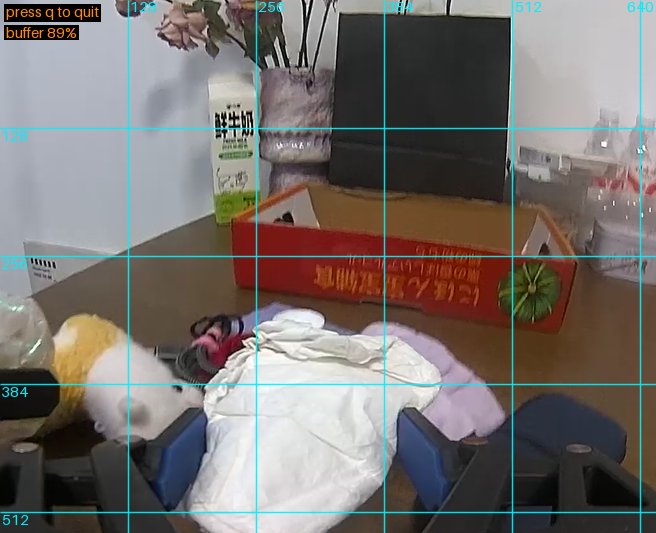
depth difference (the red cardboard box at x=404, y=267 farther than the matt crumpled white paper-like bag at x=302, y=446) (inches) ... 12
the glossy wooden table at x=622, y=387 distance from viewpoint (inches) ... 13
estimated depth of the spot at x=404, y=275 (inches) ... 17
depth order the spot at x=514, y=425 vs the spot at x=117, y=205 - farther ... spot at x=117, y=205
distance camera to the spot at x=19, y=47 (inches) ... 39
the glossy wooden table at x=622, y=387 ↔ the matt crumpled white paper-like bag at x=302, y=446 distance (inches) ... 12
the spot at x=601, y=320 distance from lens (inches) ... 17
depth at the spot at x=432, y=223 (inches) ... 25
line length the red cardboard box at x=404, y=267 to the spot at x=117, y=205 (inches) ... 33
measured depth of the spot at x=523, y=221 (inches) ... 23
